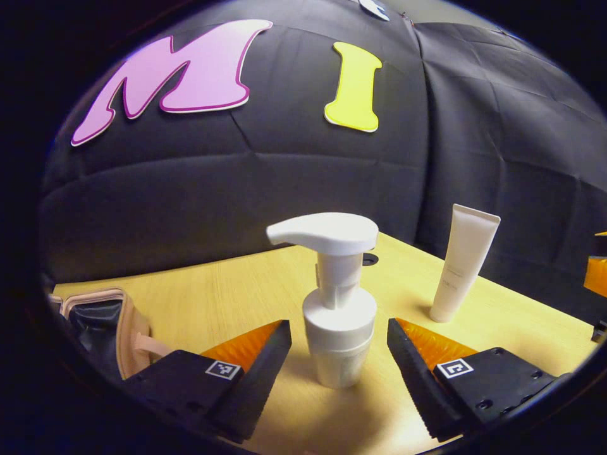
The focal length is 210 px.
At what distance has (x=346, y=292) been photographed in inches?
3.86

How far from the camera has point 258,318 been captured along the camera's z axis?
0.867 ft

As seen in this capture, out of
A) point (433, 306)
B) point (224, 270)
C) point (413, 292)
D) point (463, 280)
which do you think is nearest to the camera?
point (463, 280)

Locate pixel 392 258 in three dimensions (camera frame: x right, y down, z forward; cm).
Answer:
(20.2, 8.0, 42.4)

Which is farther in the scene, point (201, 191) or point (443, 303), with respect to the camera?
point (201, 191)

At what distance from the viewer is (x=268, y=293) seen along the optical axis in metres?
0.321

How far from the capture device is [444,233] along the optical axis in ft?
1.948

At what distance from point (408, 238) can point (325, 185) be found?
1.344 ft

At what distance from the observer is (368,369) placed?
0.542 feet

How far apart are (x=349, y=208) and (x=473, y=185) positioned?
0.459 m

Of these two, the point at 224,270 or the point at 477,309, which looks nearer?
the point at 477,309

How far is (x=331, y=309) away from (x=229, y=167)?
0.312 m

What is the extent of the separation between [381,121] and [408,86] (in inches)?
8.70

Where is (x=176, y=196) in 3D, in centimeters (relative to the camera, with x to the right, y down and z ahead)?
(-22.8, -6.2, 30.4)

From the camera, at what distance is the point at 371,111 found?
0.405 meters

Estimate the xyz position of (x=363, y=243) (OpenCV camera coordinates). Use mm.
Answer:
(25, 8, 82)

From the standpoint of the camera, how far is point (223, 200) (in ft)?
1.127

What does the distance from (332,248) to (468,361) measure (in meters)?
0.090

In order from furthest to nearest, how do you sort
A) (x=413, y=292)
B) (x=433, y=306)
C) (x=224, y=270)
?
(x=224, y=270), (x=413, y=292), (x=433, y=306)

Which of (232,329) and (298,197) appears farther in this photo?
(298,197)

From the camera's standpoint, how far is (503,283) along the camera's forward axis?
1.449 ft

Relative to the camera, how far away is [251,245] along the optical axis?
41.1 centimetres

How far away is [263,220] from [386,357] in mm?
337
